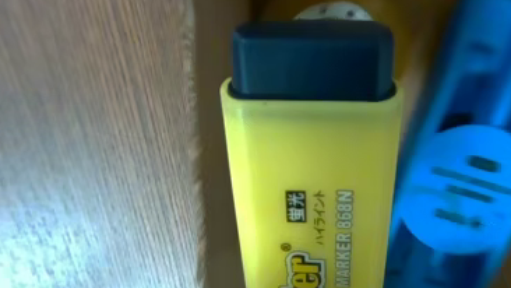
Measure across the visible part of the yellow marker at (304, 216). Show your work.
Actual span ≈ 2.4 cm
Edges: (238, 216), (388, 216)
Span in pixels = 388 - 238 = 150 px
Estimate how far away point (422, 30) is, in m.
0.179
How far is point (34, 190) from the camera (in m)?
0.200
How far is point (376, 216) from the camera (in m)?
0.073
